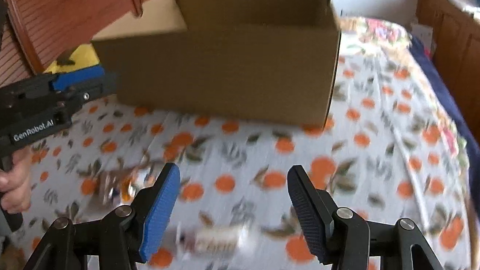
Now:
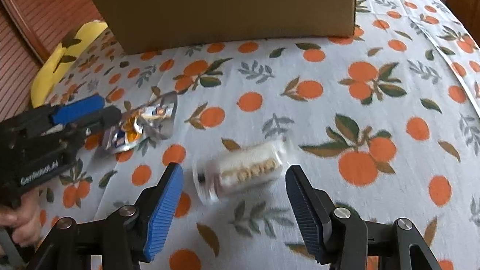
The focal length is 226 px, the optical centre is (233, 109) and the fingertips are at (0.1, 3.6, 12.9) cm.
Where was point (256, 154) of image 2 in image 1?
[224, 233]
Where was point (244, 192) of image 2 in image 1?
[212, 257]
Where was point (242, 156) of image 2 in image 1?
[213, 232]
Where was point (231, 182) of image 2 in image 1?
[203, 249]
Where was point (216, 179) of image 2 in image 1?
[192, 245]
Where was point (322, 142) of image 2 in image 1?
[276, 228]
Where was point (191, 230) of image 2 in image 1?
out of view
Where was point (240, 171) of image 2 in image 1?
[210, 244]
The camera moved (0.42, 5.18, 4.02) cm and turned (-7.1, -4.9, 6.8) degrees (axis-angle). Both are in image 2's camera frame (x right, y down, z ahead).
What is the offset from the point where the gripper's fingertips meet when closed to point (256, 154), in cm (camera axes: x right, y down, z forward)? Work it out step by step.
Same point in image 1: (224, 233)
Lens distortion: too large to triangulate
Depth: about 13.1 cm
Right of the camera = (x - centre x) * depth / focal length = (256 - 233) * 13.1 / 226 = 1.3 cm
Down from the camera = (y - centre y) * depth / focal length = (154 - 109) * 13.1 / 226 = 2.6 cm
From the fingertips = (right, down, depth) - fingertips = (1.3, 2.6, 13.1) - (0.1, 3.6, 12.9) = (1.2, -1.0, 0.2) cm
Is that point where the fingertips would close? yes
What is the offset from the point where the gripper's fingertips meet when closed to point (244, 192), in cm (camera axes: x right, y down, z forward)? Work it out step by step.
Same point in image 1: (212, 257)
Lens distortion: too large to triangulate
Depth: about 13.3 cm
Right of the camera: about 0.7 cm
Down from the camera: about 5.1 cm
From the fingertips = (right, down, depth) - fingertips = (0.7, 5.1, 13.3) - (0.1, 3.6, 12.9) = (0.6, 1.5, 0.4) cm
Is that point where the fingertips would close? maybe
